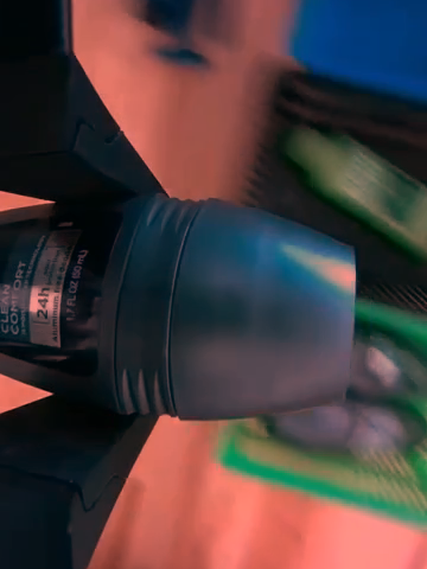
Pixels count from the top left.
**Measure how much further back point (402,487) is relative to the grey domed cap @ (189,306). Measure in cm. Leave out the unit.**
16.9

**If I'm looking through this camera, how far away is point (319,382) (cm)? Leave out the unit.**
7.6

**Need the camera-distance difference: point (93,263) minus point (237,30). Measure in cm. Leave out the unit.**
-16.6

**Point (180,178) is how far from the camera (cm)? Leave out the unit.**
25.7

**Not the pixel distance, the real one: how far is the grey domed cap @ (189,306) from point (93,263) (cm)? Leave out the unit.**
2.0

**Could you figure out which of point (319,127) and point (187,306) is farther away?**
point (319,127)

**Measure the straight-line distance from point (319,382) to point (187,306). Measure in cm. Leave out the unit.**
3.0

